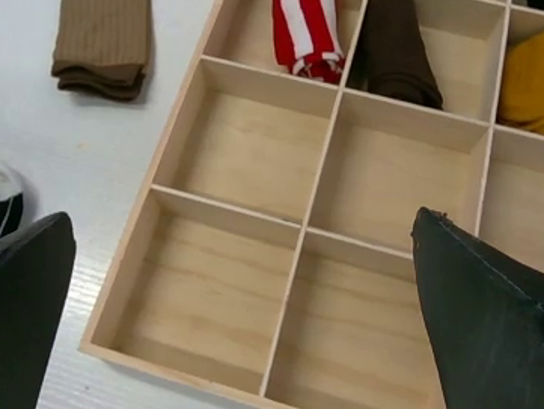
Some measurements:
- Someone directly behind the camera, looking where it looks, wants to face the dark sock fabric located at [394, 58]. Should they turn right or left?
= right
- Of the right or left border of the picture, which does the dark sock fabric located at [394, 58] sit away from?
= left
